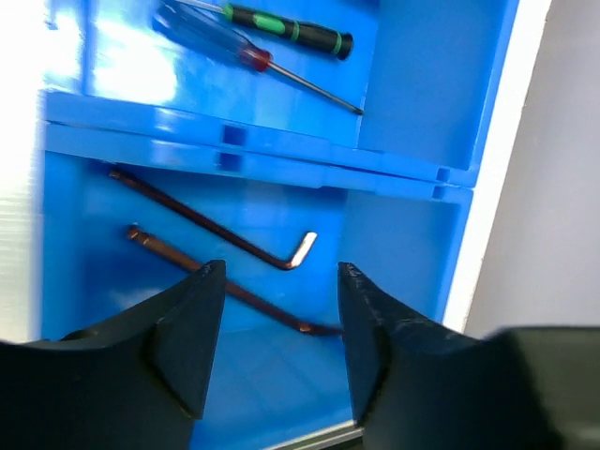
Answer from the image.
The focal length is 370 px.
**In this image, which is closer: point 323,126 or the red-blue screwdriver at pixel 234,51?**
the red-blue screwdriver at pixel 234,51

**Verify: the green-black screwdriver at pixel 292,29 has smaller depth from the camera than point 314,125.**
yes

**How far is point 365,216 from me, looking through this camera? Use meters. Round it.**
0.31 m

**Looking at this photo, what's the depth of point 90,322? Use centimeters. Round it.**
23 cm

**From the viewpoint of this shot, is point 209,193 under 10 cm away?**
no

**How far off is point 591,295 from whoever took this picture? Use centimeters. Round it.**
43 cm

